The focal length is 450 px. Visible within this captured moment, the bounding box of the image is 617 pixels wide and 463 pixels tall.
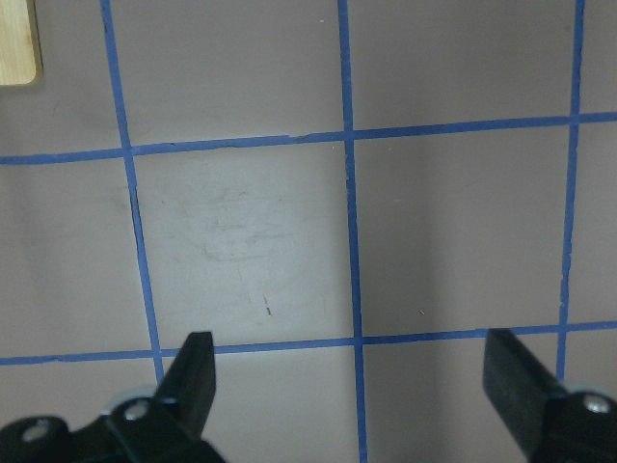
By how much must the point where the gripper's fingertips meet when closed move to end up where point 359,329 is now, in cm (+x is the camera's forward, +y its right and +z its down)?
(36.9, 3.8, 7.8)

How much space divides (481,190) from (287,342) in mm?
280

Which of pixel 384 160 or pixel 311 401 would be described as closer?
pixel 384 160

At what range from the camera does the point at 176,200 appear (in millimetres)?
496

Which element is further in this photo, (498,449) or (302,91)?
(498,449)

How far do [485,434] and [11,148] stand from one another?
0.64 m

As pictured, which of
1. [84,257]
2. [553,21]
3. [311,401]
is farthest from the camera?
[311,401]

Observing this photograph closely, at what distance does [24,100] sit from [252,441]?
0.47 meters

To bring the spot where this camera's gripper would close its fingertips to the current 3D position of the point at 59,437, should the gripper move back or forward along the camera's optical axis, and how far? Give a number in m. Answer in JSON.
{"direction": "back", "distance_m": 0.067}

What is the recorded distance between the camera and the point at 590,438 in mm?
87

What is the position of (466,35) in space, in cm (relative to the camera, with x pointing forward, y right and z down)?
(45.9, 15.3, -19.8)

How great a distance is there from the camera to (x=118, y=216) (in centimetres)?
50.1

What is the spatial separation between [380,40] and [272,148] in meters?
0.16

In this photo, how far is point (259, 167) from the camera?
0.49 metres

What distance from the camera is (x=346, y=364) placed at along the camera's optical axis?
0.54 metres

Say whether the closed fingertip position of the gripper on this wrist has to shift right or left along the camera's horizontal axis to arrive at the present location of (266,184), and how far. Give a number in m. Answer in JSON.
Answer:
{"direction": "left", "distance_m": 0.066}

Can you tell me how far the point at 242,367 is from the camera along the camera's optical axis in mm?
540

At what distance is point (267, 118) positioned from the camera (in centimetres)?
47.7

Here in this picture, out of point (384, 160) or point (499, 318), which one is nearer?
point (384, 160)

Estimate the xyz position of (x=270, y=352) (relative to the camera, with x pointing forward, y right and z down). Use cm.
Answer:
(53.6, -5.5, 14.6)

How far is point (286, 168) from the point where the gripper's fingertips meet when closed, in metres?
0.35

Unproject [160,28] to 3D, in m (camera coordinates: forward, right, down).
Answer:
(0.458, -0.159, -0.205)

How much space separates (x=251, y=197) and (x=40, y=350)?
317mm

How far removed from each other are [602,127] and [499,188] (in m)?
0.12

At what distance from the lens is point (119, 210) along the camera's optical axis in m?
0.50

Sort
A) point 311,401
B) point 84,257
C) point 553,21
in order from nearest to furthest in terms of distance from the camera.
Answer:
point 553,21 → point 84,257 → point 311,401

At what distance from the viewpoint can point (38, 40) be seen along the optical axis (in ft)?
1.50
